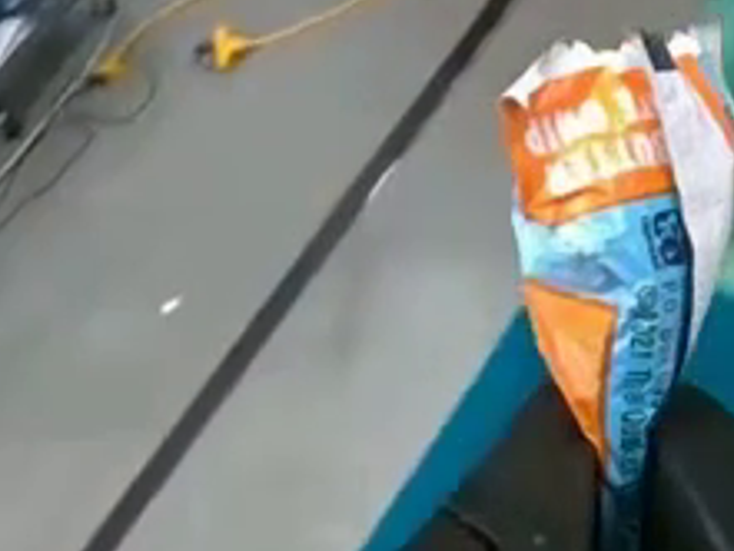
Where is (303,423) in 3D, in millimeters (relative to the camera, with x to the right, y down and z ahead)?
(-101, 248, 1840)

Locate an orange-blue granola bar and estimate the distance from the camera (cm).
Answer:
[622, 263], 8.8 cm

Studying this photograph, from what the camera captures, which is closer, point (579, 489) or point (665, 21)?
point (579, 489)

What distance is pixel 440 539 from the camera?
0.07 meters

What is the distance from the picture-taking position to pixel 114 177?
2701mm

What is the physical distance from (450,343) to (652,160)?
170.4cm

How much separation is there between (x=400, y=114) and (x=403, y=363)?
26.31 inches

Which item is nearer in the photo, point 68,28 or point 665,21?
point 665,21

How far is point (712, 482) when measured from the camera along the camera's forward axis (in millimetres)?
78

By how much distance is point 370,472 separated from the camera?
1701 mm

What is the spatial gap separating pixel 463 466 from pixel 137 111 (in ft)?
8.39

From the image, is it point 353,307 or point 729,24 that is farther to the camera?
point 353,307

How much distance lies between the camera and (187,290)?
2.26 m

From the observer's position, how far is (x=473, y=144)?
2.09 m

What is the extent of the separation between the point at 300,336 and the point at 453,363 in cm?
35.3

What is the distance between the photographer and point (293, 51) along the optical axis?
2.68 meters

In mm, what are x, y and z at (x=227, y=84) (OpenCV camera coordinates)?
(-342, -479, 2725)

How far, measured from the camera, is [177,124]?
272.4 centimetres
